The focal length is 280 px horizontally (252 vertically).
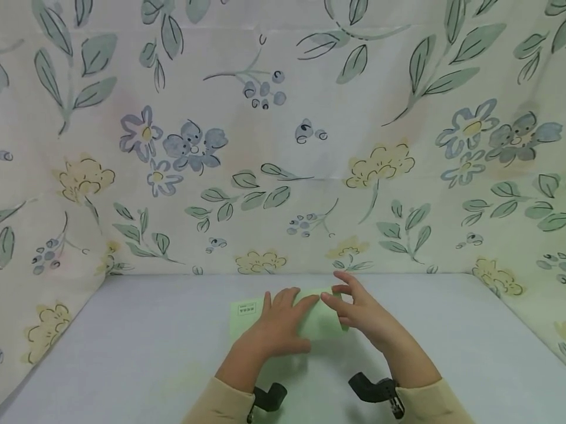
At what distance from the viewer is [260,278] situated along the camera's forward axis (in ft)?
2.413

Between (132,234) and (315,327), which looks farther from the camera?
(132,234)

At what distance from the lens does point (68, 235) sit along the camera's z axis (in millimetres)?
578

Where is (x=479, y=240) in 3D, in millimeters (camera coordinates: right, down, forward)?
(478, 78, 691)

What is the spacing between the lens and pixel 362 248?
2.275 feet

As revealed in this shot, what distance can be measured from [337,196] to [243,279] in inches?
14.04

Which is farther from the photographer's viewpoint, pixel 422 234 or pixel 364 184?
pixel 422 234

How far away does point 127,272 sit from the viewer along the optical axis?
2.436 feet

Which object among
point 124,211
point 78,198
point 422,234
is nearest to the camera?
point 78,198

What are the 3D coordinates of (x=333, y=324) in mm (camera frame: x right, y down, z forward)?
(89, 224, 498)

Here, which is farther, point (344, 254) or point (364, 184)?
point (344, 254)

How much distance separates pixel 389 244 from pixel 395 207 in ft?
0.397

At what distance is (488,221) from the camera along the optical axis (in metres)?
0.657

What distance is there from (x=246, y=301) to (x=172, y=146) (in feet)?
1.244

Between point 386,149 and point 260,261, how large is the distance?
42.1cm

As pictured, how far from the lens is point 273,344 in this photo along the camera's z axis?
0.420m

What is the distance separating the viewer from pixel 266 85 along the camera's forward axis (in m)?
0.468

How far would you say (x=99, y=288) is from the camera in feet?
2.215

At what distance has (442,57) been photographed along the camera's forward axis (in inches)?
17.87

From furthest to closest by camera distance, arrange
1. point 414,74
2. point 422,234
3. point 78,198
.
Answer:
point 422,234, point 78,198, point 414,74

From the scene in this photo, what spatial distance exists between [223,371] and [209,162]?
1.270 feet

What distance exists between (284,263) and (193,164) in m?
0.365

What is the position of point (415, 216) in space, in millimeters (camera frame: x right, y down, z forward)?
(296, 11, 630)
